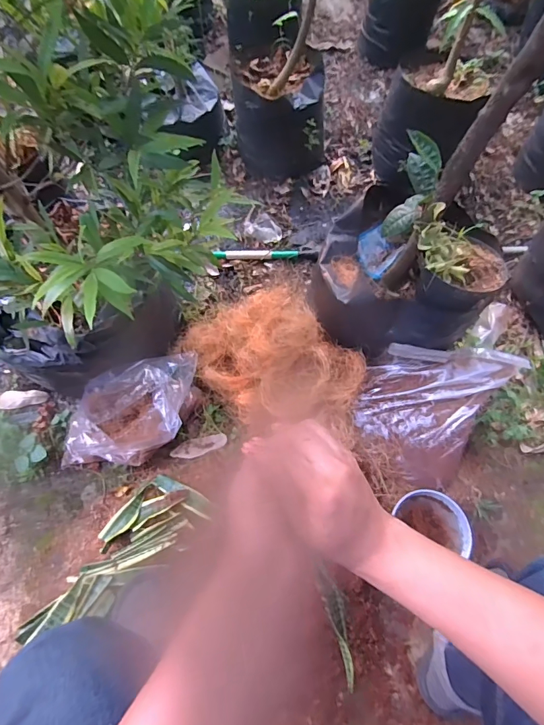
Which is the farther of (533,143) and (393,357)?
(533,143)

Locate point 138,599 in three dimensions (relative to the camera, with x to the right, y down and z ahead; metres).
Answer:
(-0.248, 0.440, 0.762)

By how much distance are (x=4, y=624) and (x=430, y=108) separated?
4.800 feet

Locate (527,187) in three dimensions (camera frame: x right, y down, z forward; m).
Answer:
(0.748, -0.513, 1.200)

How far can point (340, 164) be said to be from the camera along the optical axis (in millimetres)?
1268

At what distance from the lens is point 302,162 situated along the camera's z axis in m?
1.23

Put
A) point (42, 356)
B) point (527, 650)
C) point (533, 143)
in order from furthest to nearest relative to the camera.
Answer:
point (533, 143) → point (42, 356) → point (527, 650)

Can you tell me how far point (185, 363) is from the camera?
2.897ft

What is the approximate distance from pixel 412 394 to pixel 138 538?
59.9cm

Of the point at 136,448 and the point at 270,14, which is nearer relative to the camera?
the point at 136,448

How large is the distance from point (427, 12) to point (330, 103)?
1.443 ft

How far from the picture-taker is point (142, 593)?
0.77 meters

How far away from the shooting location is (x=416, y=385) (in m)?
0.79

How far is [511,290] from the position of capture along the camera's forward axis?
1059 millimetres

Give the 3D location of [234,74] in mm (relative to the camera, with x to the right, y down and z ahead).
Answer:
(-105, -796, 1136)

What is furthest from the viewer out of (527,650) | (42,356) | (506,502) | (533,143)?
(533,143)

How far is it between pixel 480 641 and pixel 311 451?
0.592ft

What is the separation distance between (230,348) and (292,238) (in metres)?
0.44

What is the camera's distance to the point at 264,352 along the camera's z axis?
835 mm

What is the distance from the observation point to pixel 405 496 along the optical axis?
781 mm

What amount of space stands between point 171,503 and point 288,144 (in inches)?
39.50

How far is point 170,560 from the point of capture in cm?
78.9

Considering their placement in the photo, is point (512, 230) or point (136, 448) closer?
point (136, 448)
